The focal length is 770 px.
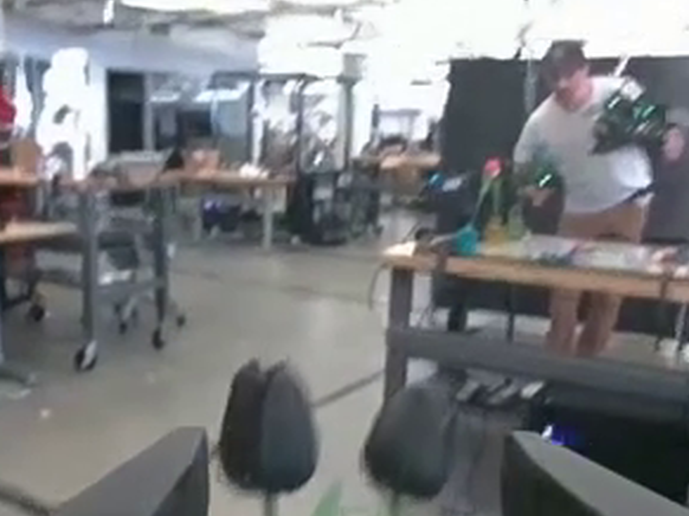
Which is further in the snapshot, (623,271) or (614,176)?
(614,176)

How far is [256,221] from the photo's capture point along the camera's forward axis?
6386 millimetres

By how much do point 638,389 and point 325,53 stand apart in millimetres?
3950

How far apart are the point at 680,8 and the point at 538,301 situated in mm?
1549

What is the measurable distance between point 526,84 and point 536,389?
1773mm

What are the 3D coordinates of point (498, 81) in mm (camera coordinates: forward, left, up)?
(3739, -711, 820)

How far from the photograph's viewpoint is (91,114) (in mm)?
3597

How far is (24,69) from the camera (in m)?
5.132

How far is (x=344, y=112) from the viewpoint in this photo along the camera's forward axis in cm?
571.0

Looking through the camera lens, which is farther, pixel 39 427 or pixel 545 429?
pixel 39 427

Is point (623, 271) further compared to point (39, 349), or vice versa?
point (39, 349)

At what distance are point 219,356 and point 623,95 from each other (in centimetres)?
228.8

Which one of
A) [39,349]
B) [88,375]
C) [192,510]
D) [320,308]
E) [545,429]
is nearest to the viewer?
[192,510]

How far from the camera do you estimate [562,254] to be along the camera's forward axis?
2631mm

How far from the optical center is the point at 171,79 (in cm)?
549.1

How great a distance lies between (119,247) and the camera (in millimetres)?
4249

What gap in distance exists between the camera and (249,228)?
6.419m

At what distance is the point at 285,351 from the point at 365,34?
2.588m

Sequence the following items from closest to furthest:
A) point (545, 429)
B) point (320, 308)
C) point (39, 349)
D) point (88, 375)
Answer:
point (545, 429)
point (88, 375)
point (39, 349)
point (320, 308)

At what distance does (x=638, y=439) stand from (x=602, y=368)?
26.5cm

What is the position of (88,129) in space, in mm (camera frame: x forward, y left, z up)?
(3594, 1214, 606)

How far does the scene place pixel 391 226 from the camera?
19.275 feet

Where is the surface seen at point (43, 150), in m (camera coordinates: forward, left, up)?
(3.566, 1.425, 0.507)
